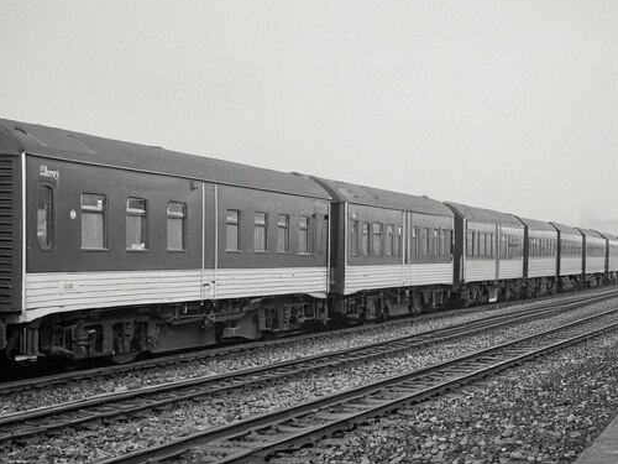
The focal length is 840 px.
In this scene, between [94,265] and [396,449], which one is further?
[94,265]

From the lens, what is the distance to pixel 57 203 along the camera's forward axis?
12.2 meters

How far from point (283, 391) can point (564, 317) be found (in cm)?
1713

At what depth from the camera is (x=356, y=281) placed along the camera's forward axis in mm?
22010

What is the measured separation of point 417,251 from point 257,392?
594 inches

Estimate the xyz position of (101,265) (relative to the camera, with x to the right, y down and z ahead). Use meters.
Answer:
(-3.26, 0.53, 13.21)

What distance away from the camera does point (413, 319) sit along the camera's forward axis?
24.8 metres

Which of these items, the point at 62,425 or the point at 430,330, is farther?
the point at 430,330

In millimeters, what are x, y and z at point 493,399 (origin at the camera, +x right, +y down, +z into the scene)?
(2611, 2358, 11894)

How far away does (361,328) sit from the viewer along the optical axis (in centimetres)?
2178

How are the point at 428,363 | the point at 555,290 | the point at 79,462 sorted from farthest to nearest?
1. the point at 555,290
2. the point at 428,363
3. the point at 79,462

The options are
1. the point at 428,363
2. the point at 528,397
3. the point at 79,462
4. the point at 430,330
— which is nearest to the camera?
the point at 79,462

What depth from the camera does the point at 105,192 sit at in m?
13.3

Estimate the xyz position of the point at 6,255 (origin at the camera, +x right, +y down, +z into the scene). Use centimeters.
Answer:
(-410, 32, 1140)

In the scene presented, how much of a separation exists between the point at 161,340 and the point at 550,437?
825 centimetres

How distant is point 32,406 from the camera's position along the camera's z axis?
34.5 ft

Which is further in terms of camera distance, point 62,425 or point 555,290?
point 555,290

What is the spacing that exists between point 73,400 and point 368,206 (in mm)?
13259

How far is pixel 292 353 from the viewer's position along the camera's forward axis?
16.6 metres

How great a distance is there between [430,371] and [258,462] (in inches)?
251

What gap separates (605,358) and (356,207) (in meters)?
8.02

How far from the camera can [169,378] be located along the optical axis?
13.2 m

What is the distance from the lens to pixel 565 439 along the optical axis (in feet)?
30.2
